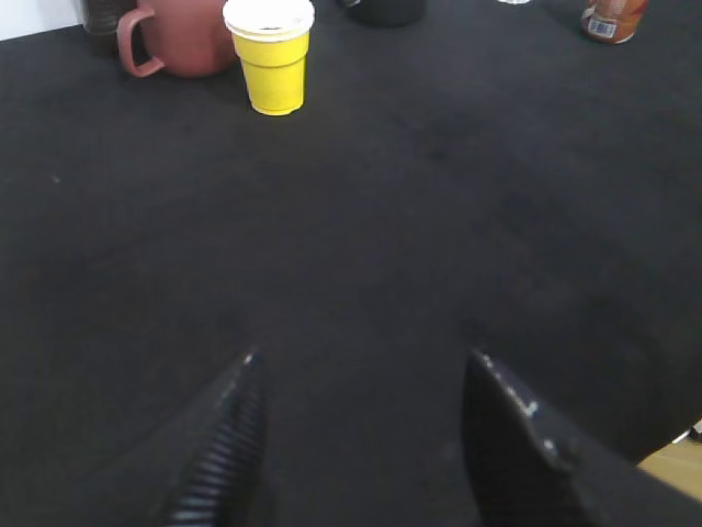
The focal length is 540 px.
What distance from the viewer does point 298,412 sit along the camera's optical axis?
29.3cm

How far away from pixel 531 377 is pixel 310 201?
0.194 m

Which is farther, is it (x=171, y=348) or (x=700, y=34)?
(x=700, y=34)

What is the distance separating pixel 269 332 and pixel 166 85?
0.954 ft

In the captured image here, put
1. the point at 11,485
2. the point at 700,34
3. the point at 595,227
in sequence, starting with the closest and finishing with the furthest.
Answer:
the point at 11,485 → the point at 595,227 → the point at 700,34

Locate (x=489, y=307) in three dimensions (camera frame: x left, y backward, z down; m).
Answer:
(-0.088, -0.342, 0.039)

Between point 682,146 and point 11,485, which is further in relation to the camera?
point 682,146

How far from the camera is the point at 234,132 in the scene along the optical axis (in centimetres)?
45.6

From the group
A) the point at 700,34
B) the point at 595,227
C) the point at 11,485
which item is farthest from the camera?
the point at 700,34

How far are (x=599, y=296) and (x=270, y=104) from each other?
30.2 centimetres

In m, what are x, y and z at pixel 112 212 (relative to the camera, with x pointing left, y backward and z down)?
(0.171, -0.389, -0.024)

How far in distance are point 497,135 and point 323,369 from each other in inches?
10.38

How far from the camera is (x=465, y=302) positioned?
1.130 feet

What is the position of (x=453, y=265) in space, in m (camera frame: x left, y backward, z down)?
(-0.069, -0.365, 0.013)

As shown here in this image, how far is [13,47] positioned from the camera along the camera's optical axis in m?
0.535

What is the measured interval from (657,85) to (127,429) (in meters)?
0.532

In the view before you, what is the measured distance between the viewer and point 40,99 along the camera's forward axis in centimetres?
47.9

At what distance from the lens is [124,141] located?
444mm

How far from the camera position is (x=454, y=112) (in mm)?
481

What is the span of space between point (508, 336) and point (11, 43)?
545 millimetres

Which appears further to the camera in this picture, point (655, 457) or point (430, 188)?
point (430, 188)

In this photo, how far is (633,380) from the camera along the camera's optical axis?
31.2 centimetres

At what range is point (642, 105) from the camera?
0.494 meters
